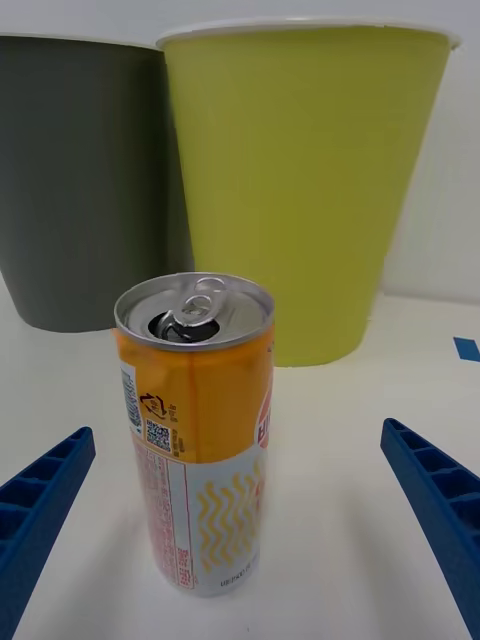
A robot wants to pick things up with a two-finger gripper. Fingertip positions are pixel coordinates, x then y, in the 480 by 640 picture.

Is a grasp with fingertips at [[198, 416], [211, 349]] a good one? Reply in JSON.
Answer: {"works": false, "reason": "too_narrow"}

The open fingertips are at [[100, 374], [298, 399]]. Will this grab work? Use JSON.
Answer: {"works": true}

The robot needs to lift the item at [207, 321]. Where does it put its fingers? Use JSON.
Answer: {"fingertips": [[92, 383], [300, 373]]}

